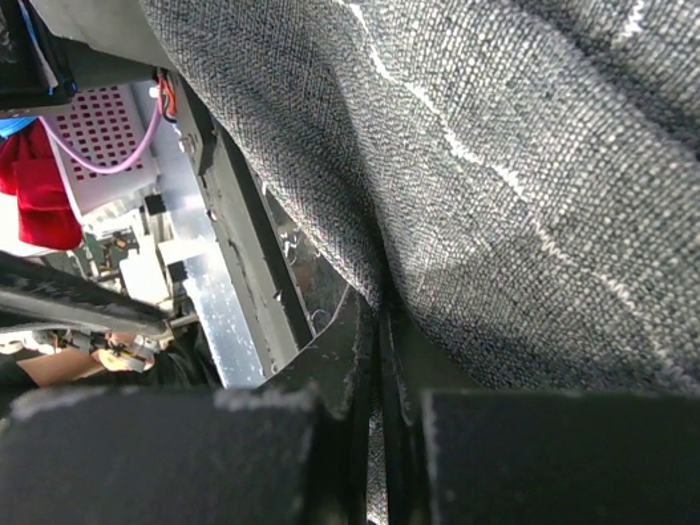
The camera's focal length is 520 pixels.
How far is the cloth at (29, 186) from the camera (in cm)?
59.1
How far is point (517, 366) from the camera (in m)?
0.093
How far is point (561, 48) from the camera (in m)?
0.067
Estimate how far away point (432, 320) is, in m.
0.108
